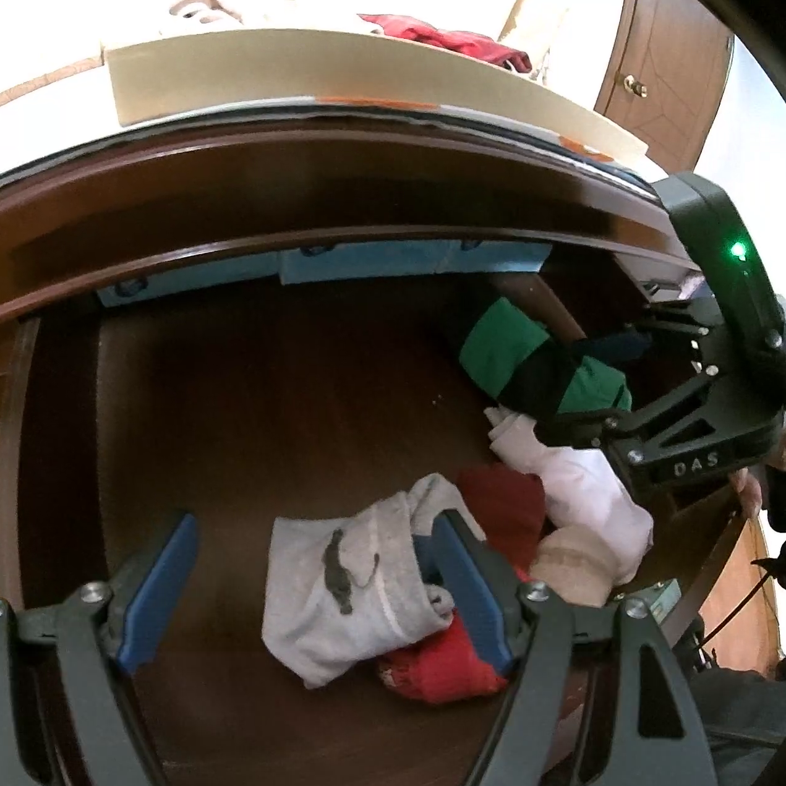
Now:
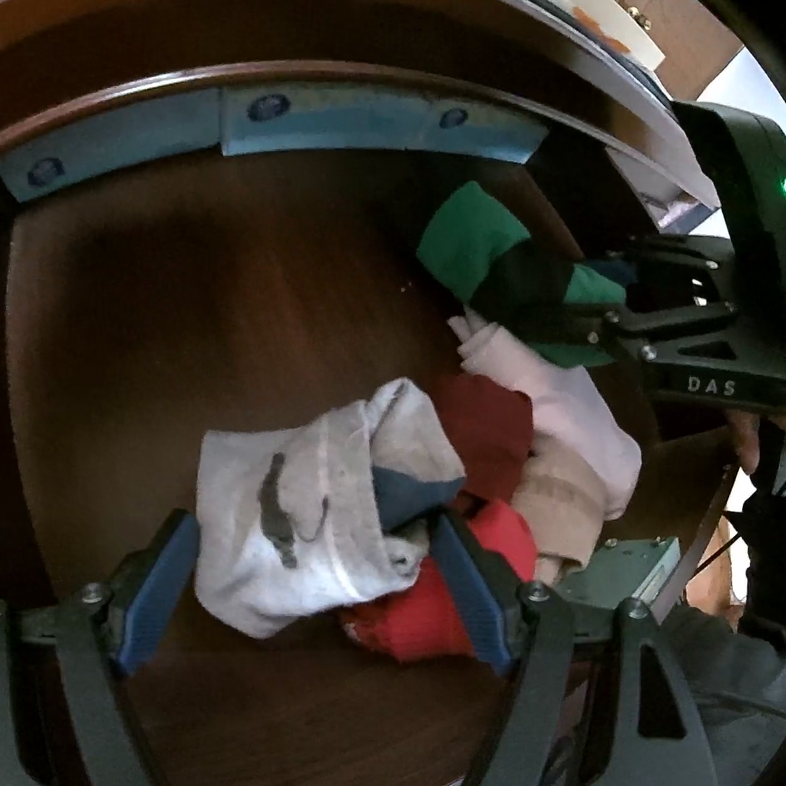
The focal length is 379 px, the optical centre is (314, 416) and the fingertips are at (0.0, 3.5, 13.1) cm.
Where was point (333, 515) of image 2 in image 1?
[382, 567]
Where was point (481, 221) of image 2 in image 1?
[507, 334]
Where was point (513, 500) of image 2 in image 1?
[530, 570]
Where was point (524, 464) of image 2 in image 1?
[539, 541]
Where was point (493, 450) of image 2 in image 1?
[511, 524]
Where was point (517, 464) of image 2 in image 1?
[532, 536]
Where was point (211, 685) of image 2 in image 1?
[263, 729]
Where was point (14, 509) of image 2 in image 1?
[98, 568]
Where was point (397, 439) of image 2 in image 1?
[428, 517]
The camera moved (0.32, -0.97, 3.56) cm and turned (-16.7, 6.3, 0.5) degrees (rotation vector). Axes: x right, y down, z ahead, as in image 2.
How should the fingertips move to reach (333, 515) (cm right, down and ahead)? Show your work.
In image 1: (382, 567)
Lens distortion: too large to triangulate
Depth by eye ≈ 9.9 cm
Right of the camera = (x - centre x) * depth / focal length = (333 - 314) * 9.9 / 379 = 0.5 cm
Down from the camera = (y - centre y) * depth / focal length = (515 - 416) * 9.9 / 379 = 2.6 cm
Offset = (right, down, depth) - fingertips = (0.5, 2.6, 9.9) - (0.0, 3.5, 13.1) = (0.5, -0.9, -3.2) cm
Between the fingers? maybe
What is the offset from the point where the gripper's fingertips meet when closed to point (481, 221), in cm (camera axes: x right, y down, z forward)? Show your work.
In image 1: (507, 334)
Lens distortion: too large to triangulate
Depth by eye ≈ 15.1 cm
Right of the camera ≈ 8.0 cm
Down from the camera ≈ -9.3 cm
Offset = (right, down, depth) - fingertips = (8.0, -9.3, 15.1) - (0.0, 3.5, 13.1) = (8.0, -12.8, 2.0) cm
Between the fingers? no
